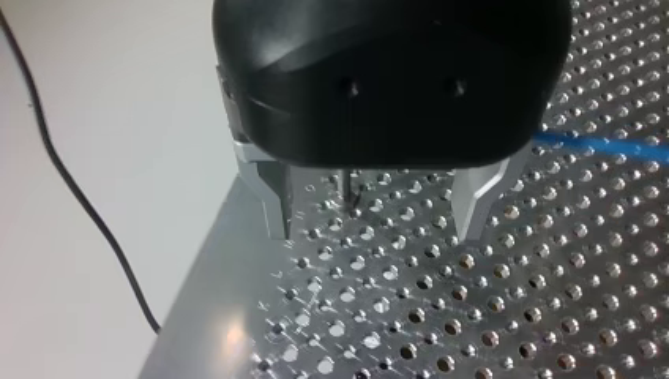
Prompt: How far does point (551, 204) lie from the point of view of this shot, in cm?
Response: 29.5

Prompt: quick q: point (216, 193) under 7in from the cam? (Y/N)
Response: N

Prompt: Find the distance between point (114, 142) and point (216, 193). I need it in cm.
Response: 8.7

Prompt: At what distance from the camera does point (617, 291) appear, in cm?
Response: 27.0

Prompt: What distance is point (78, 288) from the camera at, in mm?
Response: 284

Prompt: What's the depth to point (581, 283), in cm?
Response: 27.3

